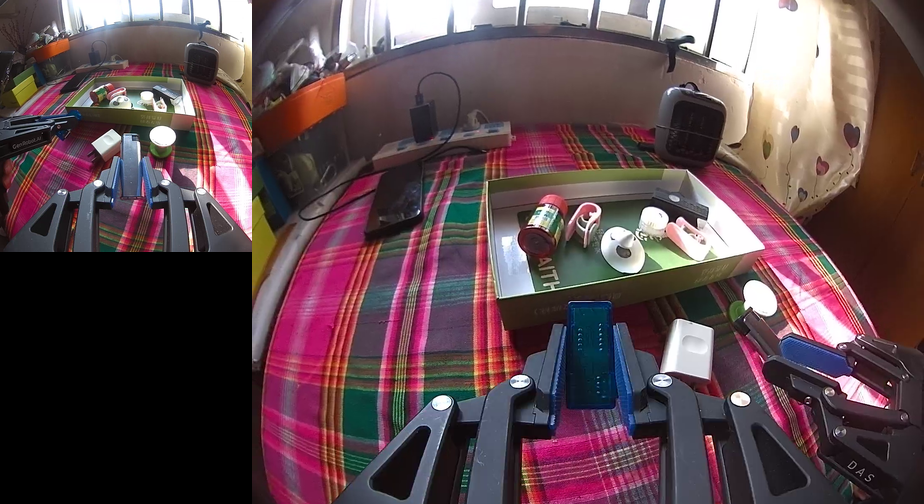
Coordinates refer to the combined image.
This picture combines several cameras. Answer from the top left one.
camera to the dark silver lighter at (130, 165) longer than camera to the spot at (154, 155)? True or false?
False
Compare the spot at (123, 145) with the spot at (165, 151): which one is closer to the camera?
The spot at (123, 145)
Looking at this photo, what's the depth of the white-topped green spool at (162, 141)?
13.9 cm
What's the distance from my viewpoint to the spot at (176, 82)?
26.7 cm
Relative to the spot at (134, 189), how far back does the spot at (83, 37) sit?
39.9 cm
